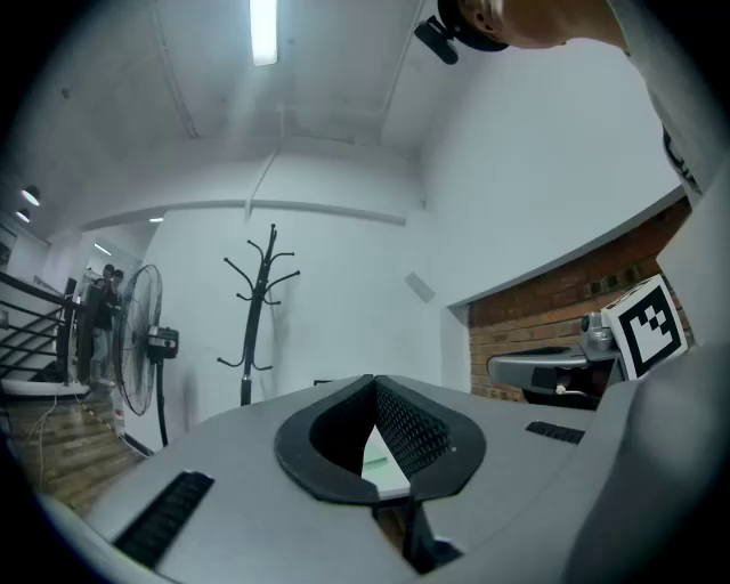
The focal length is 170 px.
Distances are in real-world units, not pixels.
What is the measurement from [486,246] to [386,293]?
0.663 metres

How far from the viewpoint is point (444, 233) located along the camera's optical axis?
3.660ft

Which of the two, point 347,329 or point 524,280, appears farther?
point 347,329

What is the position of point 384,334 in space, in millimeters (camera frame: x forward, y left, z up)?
(1072, -100, -276)

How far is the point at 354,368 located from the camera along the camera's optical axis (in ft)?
3.192

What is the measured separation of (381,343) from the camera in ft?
3.446

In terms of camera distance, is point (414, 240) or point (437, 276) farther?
point (414, 240)

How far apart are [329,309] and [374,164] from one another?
4.653 ft

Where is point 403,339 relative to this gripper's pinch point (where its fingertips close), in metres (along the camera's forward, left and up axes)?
(0.976, -0.213, -0.259)

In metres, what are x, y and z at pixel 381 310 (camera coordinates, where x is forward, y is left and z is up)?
(1.114, -0.081, -0.128)

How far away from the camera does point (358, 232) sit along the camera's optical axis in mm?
1253

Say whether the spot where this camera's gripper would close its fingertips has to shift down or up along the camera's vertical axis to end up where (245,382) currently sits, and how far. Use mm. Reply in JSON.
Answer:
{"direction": "down", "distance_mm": 369}

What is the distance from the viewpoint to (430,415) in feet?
0.208

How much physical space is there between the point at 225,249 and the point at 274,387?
990 millimetres

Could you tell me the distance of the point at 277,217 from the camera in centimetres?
115.5

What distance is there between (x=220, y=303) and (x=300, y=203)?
2.945 ft

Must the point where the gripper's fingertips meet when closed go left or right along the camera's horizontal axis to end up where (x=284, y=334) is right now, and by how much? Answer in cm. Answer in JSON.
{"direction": "left", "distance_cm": 50.8}

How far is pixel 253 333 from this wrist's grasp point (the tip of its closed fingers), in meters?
0.836

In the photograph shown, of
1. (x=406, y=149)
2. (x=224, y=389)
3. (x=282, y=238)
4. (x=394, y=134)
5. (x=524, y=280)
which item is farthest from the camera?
(x=406, y=149)

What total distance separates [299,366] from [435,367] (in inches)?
31.99

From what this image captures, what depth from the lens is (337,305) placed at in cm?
106.4

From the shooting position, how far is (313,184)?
123.3 centimetres

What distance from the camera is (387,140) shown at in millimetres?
1478

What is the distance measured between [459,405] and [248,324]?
90.4 centimetres

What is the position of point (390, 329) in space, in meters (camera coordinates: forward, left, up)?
(1.089, -0.138, -0.244)

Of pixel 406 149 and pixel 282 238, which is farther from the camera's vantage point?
pixel 406 149

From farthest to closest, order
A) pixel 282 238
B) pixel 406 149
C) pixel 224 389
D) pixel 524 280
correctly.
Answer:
pixel 406 149 → pixel 282 238 → pixel 224 389 → pixel 524 280
